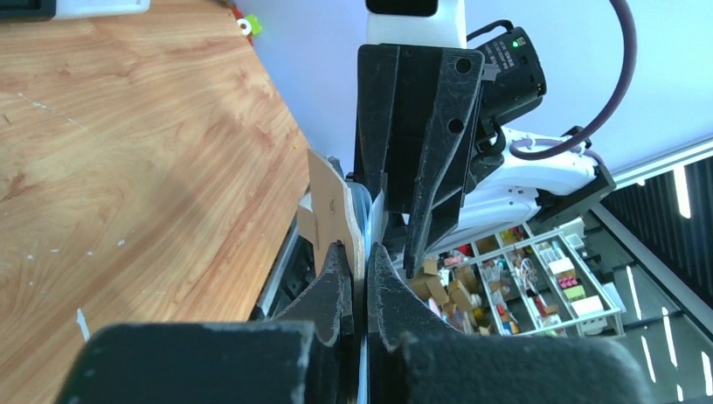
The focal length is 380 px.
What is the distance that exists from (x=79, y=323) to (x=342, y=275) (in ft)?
0.717

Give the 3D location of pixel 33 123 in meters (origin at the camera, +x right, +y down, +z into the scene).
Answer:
(-0.218, -0.053, 0.258)

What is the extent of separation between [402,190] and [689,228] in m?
4.698

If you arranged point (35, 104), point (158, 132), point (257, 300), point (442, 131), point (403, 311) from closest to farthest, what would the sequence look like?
point (403, 311), point (442, 131), point (35, 104), point (158, 132), point (257, 300)

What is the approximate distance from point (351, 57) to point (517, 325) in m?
4.222

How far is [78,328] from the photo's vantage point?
0.233m

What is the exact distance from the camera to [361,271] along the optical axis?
112 millimetres

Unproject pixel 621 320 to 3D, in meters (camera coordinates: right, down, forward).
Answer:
(2.847, 1.271, 3.928)

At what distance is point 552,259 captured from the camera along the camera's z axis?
4.509 metres

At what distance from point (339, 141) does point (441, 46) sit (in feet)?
1.948

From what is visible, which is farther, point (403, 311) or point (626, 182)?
point (626, 182)

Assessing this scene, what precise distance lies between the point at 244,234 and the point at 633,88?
0.737m

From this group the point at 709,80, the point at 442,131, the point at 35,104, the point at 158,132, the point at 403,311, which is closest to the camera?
the point at 403,311

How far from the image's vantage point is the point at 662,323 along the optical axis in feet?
12.542

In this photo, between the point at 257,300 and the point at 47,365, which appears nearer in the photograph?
the point at 47,365

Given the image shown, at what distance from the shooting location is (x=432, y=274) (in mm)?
4201

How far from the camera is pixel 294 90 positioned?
75.2cm

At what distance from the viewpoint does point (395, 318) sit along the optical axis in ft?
0.259

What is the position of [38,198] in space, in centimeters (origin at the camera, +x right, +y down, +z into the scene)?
(-20.2, -0.2, 24.2)

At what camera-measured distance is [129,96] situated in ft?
1.149

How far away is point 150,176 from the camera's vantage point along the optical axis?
0.336m

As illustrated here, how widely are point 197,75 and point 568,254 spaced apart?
489.9 centimetres

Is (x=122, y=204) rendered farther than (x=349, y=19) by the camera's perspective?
No
